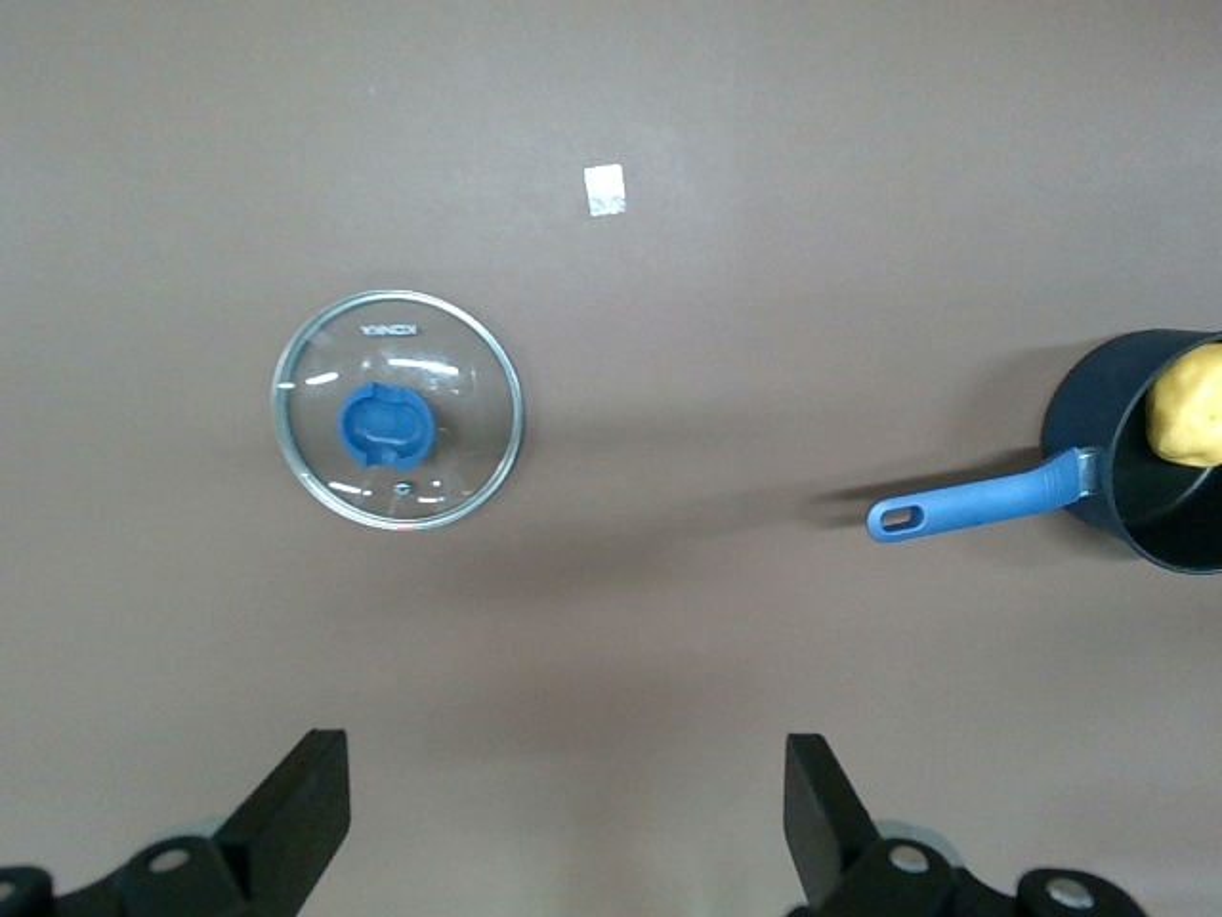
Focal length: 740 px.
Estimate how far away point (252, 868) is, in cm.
11.2
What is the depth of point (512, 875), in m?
0.61
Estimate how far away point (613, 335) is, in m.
0.52
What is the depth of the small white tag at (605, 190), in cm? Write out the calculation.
True size ≈ 3.2 cm
Opposite edges: (602, 165), (609, 214)
Size in the image = √((609 − 602)² + (214 − 165)²) = 49 px
Depth = focal length × true size / size in the image = 740 × 3.2 / 49 = 48.3 cm
